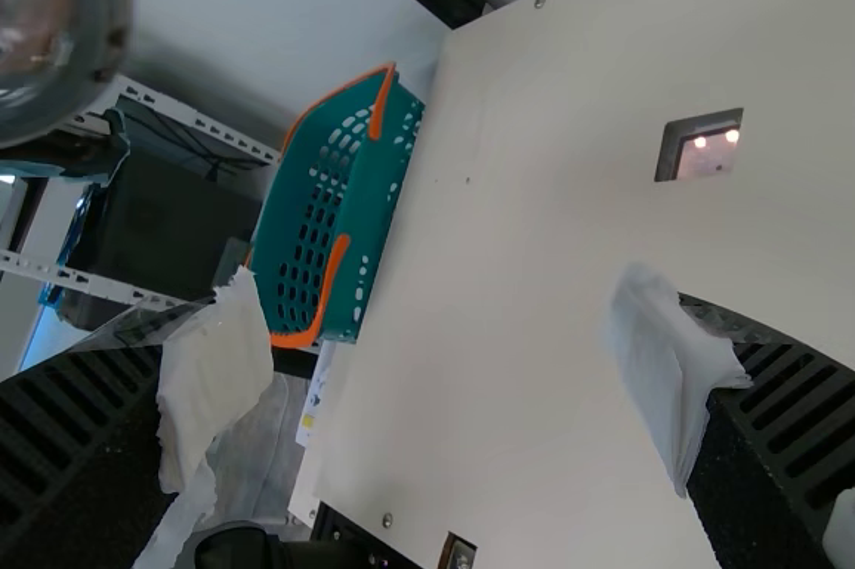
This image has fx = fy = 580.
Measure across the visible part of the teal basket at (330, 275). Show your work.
Physical span ~ 38.6 cm
Edges: (289, 346), (369, 72)
Span in the image = sqrt((369 - 289)**2 + (346 - 72)**2) = 285 px
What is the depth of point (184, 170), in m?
1.210
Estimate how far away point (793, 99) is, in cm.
38.3
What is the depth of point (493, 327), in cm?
53.4
